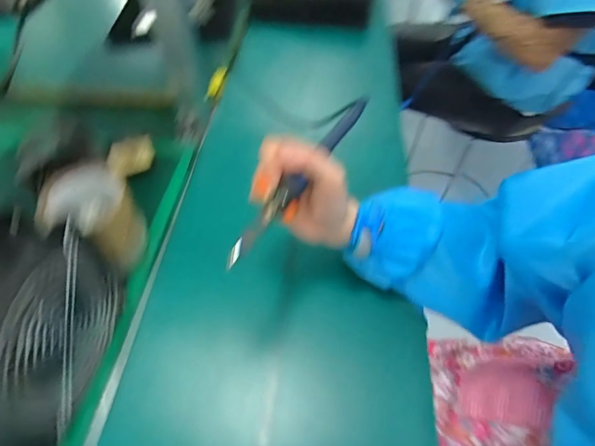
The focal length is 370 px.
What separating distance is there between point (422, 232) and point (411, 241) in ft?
0.044

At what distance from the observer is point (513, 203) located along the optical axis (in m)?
0.373

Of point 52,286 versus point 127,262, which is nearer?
point 52,286

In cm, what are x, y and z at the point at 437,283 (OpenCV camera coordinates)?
(13.7, 6.1, 38.5)

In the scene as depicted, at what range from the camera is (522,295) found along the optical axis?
371 millimetres

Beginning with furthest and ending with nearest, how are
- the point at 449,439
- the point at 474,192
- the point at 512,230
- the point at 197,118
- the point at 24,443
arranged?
the point at 474,192 > the point at 197,118 > the point at 449,439 > the point at 512,230 > the point at 24,443

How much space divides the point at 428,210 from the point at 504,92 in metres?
0.653

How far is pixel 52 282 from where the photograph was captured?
258 mm

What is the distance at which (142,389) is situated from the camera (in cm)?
66.0

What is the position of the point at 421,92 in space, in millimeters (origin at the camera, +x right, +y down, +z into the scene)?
(314, -338, 992)

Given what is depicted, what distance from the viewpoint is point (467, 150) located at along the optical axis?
1.374m

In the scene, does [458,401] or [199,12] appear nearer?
[458,401]

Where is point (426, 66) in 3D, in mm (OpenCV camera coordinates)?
(319, -396, 976)

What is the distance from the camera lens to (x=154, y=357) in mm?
701

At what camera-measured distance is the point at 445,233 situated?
374mm

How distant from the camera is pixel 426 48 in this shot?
0.959 meters

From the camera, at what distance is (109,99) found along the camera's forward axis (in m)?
0.601

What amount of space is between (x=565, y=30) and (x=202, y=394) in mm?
936

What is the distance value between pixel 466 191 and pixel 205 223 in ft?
3.644

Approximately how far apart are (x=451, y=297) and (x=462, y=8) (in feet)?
2.188

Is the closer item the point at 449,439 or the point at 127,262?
the point at 127,262

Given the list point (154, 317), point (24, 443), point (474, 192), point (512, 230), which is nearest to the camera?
point (24, 443)

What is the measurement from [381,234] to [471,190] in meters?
1.236
